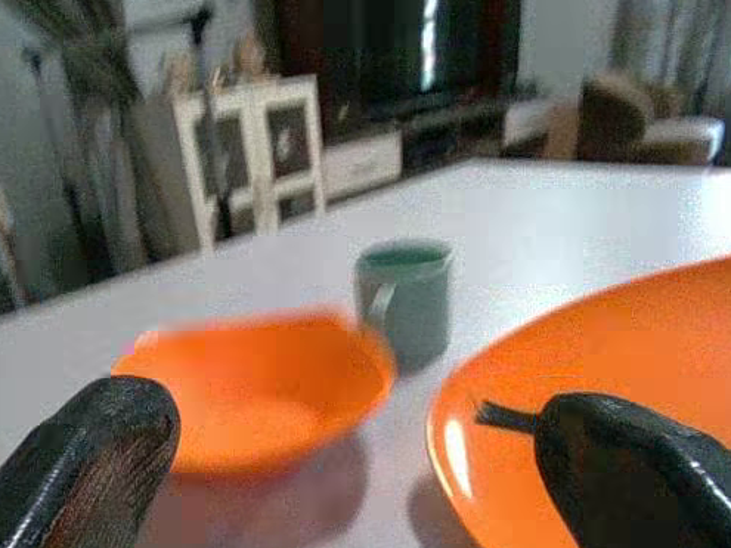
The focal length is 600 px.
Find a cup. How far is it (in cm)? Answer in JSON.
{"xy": [403, 274], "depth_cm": 45.7}
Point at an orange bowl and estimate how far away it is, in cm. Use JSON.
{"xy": [268, 387], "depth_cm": 44.2}
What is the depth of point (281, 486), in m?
0.35
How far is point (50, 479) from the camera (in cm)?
6.6
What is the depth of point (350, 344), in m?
0.41
